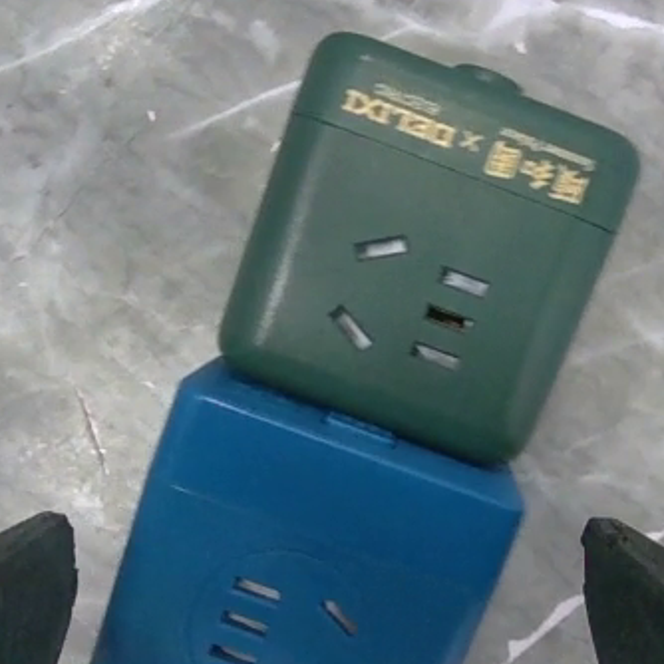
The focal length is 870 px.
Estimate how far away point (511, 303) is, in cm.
13.7
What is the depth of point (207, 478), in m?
0.135
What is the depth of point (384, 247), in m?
0.136
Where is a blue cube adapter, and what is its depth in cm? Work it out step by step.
Location: (321, 535)
Edge pixels: (134, 525), (466, 647)
Size in pixels = √((466 − 134)² + (647 − 525)²) = 354 px
Actual size ≈ 5.7 cm
Distance = focal length × actual size ÷ size in pixels = 870 × 5.7 ÷ 354 = 14.0 cm
